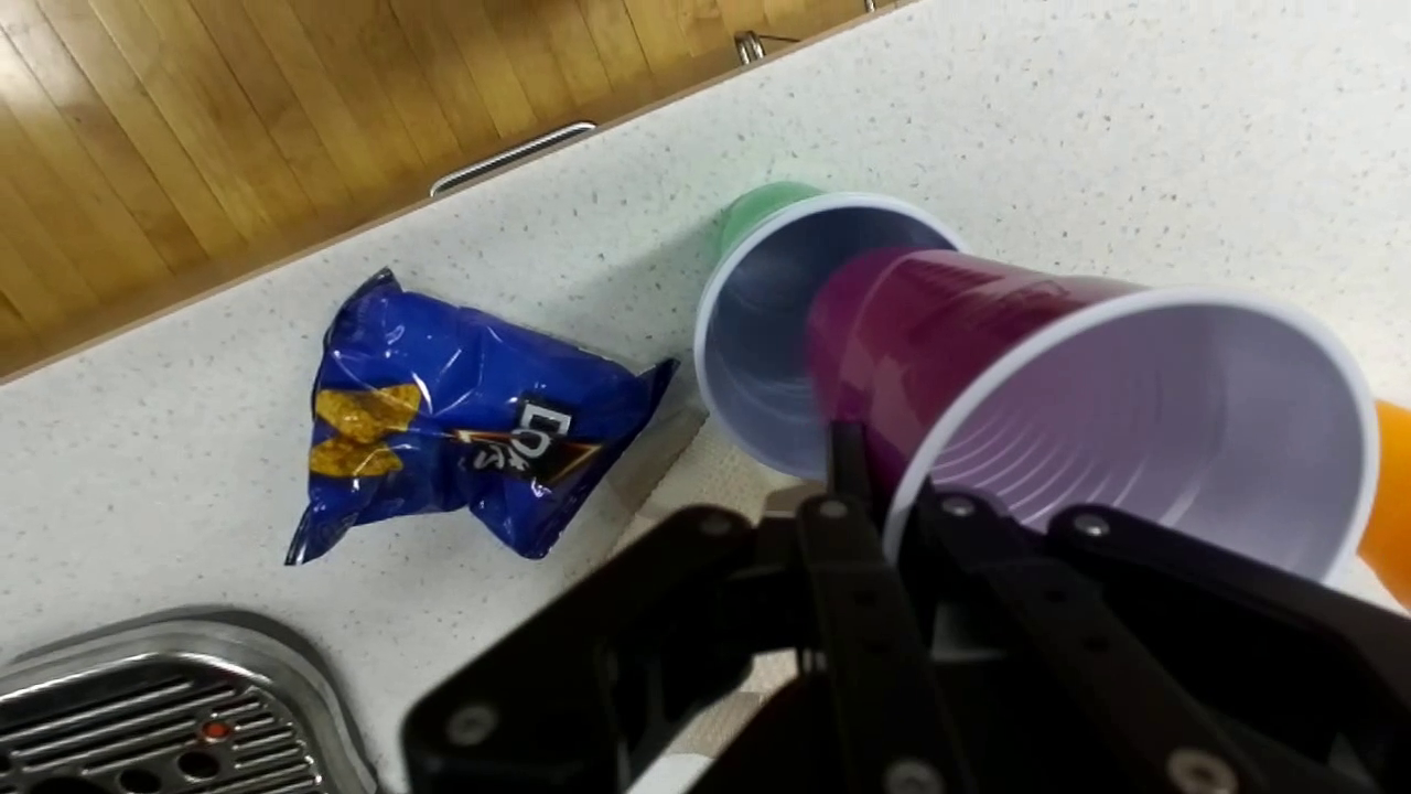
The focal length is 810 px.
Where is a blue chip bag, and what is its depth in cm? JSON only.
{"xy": [462, 414], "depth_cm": 32.5}
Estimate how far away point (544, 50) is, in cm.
112.5
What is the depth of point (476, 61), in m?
1.125
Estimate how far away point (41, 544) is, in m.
0.383
